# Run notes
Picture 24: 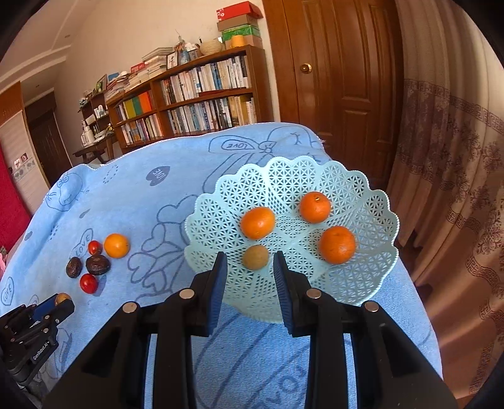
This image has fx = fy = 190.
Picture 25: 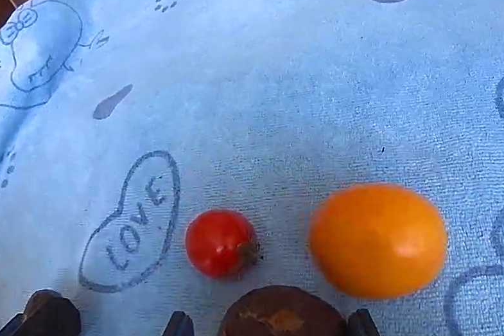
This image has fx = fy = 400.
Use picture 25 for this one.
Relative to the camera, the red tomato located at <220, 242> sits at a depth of 5.6 inches.
